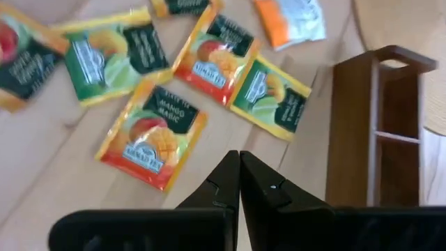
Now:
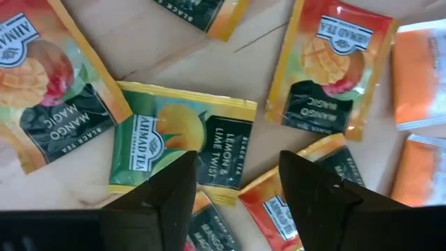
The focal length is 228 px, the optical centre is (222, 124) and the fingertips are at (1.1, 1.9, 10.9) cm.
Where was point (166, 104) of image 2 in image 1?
[91, 30]
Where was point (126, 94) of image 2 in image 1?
[59, 32]
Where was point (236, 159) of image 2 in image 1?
[155, 47]
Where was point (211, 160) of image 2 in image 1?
[139, 53]
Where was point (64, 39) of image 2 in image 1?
out of view
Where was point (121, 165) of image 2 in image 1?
[80, 83]
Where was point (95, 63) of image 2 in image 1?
[28, 22]
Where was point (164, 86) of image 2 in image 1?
[84, 19]
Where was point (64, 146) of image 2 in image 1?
[33, 85]
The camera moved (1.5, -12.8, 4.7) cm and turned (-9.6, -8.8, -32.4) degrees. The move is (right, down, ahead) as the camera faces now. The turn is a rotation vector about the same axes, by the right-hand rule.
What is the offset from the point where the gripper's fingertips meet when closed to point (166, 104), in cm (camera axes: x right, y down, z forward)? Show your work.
In image 1: (91, 30)
Lens distortion: small
Without the rotation = (91, 30) rotated by (9.6, 8.8, 32.4) degrees = (204, -61)
Parallax in y = -61 - 104 = -165 px
Pixels from centre = -61 - 124 = -185 px
Depth = (focal length * move down - pixels from centre * move ahead) / parallax = (228 * (-12.8) - (-185) * 4.7) / (-165) = (-2918.4 - (-869.5)) / (-165) = -2048.9 / (-165) = 12.4 cm
Right of the camera = (x - centre x) * depth / focal length = (166 - 222) * 12.4 / 228 = -3.0 cm
Down from the camera = (y - centre y) * depth / focal length = (104 - 124) * 12.4 / 228 = -1.1 cm
From the fingertips = (right, down, depth) - fingertips = (-3.0, -1.1, 12.4) - (1.1, 1.9, 10.9) = (-4.1, -3.0, 1.5) cm
Would the fingertips close on that exact spot? no
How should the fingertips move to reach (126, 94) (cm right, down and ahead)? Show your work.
In image 1: (59, 32)
Lens distortion: small
Without the rotation = (59, 32) rotated by (9.6, 8.8, 32.4) degrees = (176, -74)
Parallax in y = -74 - 94 = -168 px
Pixels from centre = -74 - 124 = -198 px
Depth = (focal length * move down - pixels from centre * move ahead) / parallax = (228 * (-12.8) - (-198) * 4.7) / (-168) = (-2918.4 - (-930.6)) / (-168) = -1987.8 / (-168) = 11.8 cm
Right of the camera = (x - centre x) * depth / focal length = (126 - 222) * 11.8 / 228 = -5.0 cm
Down from the camera = (y - centre y) * depth / focal length = (94 - 124) * 11.8 / 228 = -1.6 cm
From the fingertips = (right, down, depth) - fingertips = (-5.0, -1.6, 11.8) - (1.1, 1.9, 10.9) = (-6.1, -3.5, 0.9) cm
Would the fingertips close on that exact spot? no
